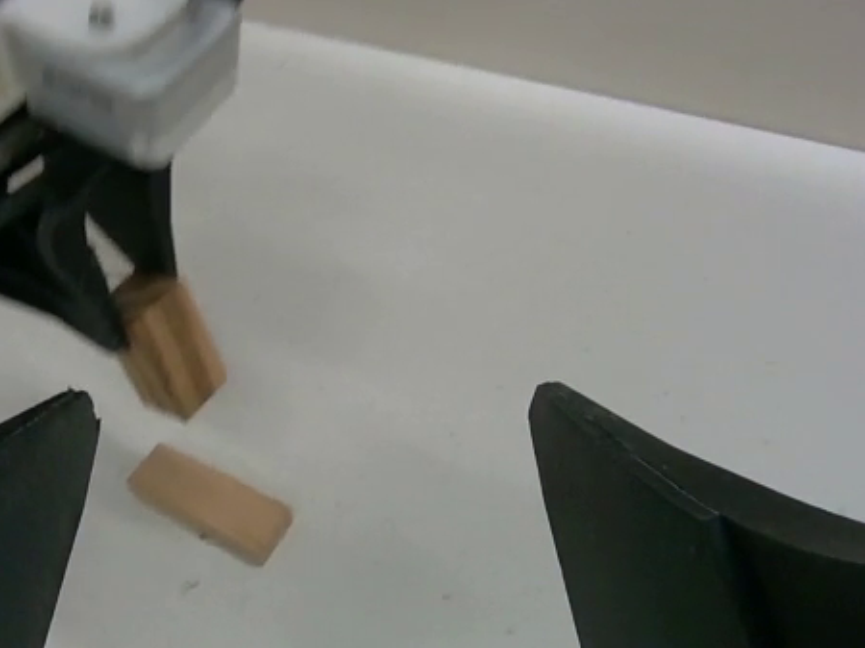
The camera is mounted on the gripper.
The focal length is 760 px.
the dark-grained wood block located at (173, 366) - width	38 mm.
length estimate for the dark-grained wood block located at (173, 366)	65 mm.
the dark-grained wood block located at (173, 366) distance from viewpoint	321 mm.
